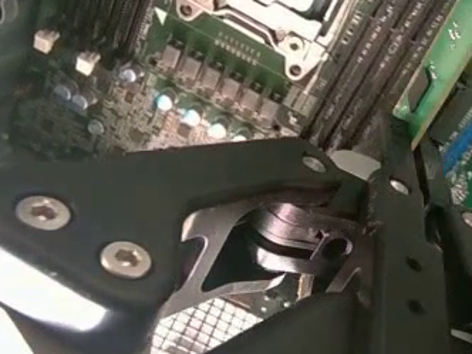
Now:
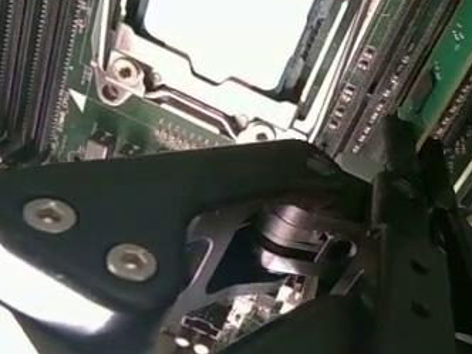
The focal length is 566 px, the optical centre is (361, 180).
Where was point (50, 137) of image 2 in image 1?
[136, 43]
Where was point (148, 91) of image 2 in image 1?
[215, 9]
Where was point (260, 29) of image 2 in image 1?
out of view
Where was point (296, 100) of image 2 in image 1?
[321, 19]
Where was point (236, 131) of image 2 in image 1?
[276, 42]
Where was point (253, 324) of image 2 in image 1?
hidden
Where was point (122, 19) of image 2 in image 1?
out of view
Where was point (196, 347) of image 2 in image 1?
hidden
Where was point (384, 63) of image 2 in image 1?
out of view
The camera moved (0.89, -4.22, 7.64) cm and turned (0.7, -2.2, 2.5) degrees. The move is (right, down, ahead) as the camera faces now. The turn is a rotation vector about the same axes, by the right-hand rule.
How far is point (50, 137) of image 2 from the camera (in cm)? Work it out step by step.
Same point in image 1: (136, 43)
Lens distortion: small
Without the rotation = (136, 43) rotated by (-0.7, 2.2, -2.5) degrees = (156, 62)
Disparity in x = 156 - 50 = 106 px
Pixels from centre = 156 - 361 = -205 px
Depth = (focal length × move right - pixels from centre × move ahead) / disparity = (566 × 0.89 - (-205) × 7.64) / 106 = (503.74 - (-1566.2)) / 106 = 2069.94 / 106 = 19.5 cm
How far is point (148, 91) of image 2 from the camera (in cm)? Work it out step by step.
Same point in image 1: (215, 9)
Lens distortion: small
Without the rotation = (215, 9) rotated by (-0.7, 2.2, -2.5) degrees = (231, 24)
Disparity in x = 231 - 148 = 83 px
Pixels from centre = 231 - 361 = -130 px
Depth = (focal length × move right - pixels from centre × move ahead) / disparity = (566 × 0.89 - (-130) × 7.64) / 83 = (503.74 - (-993.2)) / 83 = 1496.94 / 83 = 18.0 cm
